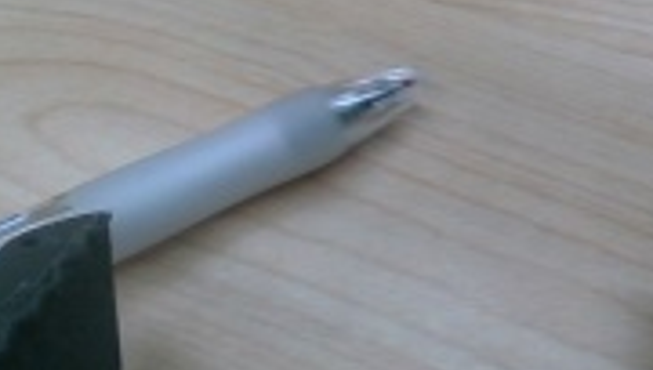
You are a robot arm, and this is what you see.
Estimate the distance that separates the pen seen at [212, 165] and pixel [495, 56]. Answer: 2.0 inches
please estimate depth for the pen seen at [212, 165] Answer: 4.4 inches
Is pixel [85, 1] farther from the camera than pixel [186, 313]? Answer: yes
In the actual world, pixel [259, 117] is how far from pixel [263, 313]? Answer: 1.1 inches
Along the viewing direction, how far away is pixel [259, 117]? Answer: 4.5 inches
